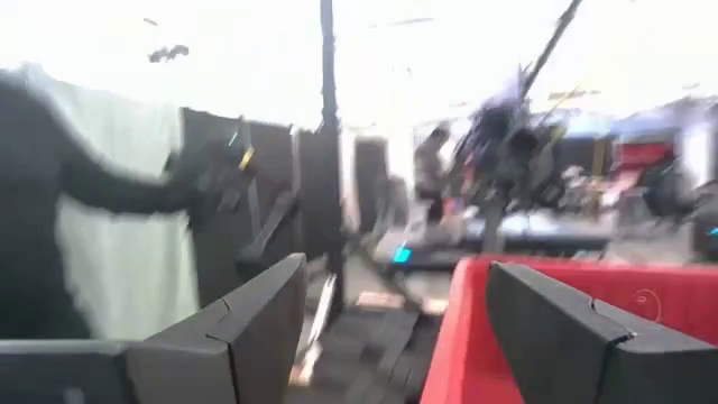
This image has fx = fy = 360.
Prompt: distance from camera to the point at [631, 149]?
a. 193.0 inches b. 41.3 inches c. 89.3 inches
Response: a

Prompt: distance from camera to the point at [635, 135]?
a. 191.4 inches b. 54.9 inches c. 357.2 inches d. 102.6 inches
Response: a

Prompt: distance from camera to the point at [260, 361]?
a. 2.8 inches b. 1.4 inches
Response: a

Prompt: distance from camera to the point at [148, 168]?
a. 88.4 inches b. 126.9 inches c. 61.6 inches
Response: a

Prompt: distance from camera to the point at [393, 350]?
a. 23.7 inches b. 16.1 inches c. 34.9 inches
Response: a

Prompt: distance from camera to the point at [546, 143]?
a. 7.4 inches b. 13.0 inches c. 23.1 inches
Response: c

